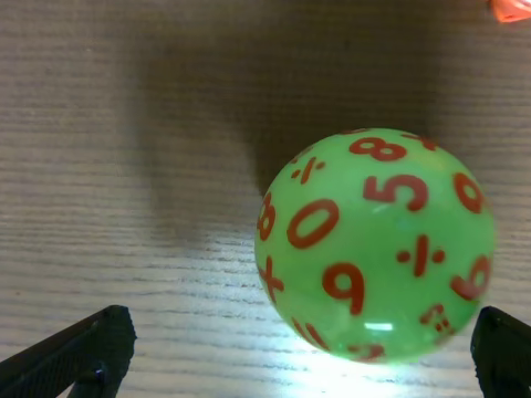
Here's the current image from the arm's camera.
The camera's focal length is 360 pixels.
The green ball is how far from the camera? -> 75 millimetres.
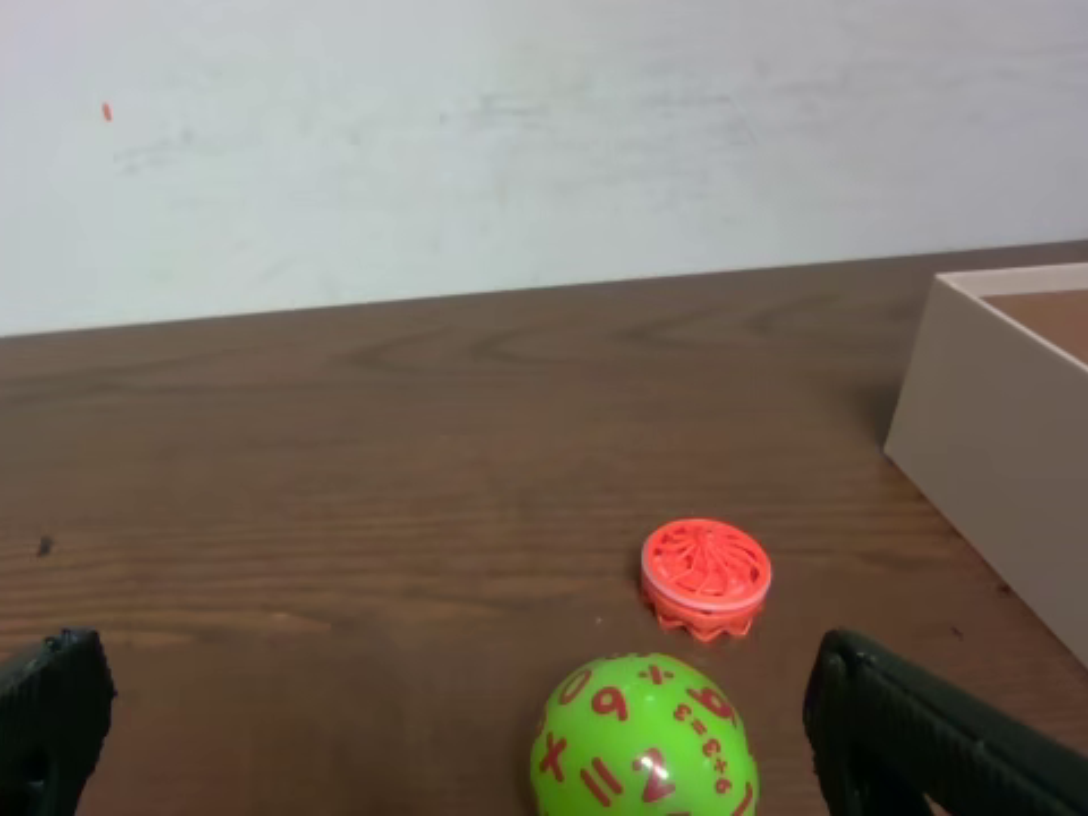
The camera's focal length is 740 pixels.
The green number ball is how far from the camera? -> 198 millimetres.
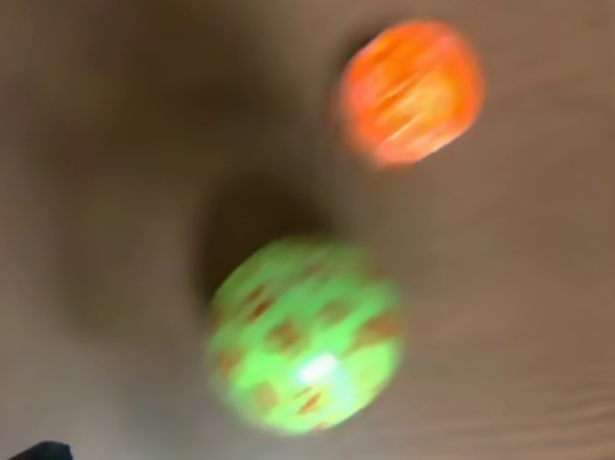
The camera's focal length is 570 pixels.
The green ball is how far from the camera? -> 168 millimetres.
